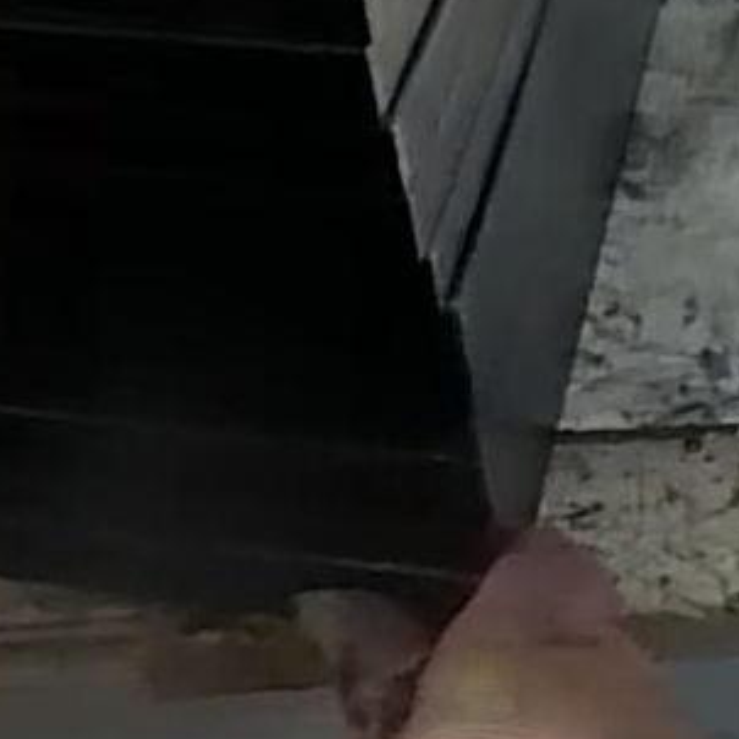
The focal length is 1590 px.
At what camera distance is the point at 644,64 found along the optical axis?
0.41 meters

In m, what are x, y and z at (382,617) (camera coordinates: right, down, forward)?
(0.003, 0.045, 0.288)

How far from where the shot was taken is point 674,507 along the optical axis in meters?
0.33

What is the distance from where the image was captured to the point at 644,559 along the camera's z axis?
31.8 centimetres

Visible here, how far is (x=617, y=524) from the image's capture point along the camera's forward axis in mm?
326

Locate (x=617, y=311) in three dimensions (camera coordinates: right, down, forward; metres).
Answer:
(0.055, -0.013, 0.347)

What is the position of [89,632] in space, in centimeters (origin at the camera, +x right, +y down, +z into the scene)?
(-6.3, 6.0, 36.6)

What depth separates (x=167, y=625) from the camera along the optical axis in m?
0.33

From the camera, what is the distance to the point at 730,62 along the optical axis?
1.310 feet

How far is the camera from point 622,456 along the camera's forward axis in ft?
1.11

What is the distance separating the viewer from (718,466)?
0.33m

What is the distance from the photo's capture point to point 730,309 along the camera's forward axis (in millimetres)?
345
